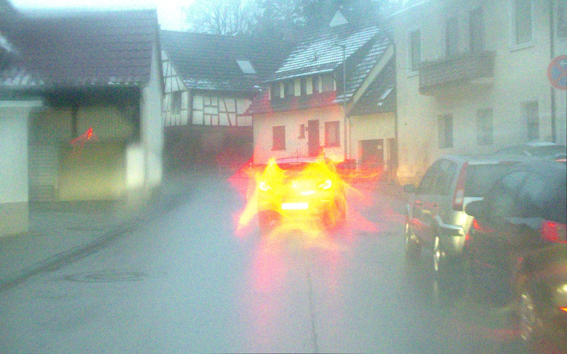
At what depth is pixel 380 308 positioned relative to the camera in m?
10.1

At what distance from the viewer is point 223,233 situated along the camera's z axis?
65.6 feet

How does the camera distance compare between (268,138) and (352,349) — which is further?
(268,138)

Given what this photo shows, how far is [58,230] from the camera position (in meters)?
19.2

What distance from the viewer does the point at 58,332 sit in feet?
28.4

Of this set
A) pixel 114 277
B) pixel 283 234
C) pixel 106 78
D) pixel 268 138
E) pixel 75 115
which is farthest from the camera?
pixel 268 138

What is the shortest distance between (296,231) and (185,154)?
4337cm

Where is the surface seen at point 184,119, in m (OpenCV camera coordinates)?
(-6.00, -3.33, 62.77)

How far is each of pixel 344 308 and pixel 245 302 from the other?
1.07 meters

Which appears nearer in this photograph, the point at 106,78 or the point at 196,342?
the point at 196,342

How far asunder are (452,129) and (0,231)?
2313cm

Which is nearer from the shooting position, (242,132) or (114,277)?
(114,277)

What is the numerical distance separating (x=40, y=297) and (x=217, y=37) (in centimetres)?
5609

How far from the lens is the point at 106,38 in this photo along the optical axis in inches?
1169

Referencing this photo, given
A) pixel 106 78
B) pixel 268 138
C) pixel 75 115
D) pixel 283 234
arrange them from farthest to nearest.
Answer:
pixel 268 138 → pixel 75 115 → pixel 106 78 → pixel 283 234

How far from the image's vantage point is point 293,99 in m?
59.7

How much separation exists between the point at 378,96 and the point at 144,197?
26.1 m

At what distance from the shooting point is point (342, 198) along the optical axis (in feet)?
64.5

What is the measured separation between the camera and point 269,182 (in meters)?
19.9

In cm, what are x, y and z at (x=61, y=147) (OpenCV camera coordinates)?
(-668, -77, 3073)

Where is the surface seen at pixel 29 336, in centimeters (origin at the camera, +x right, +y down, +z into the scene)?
(-214, 138, 860)

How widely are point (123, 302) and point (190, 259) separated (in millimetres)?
4622

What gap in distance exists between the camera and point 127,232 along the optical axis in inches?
796
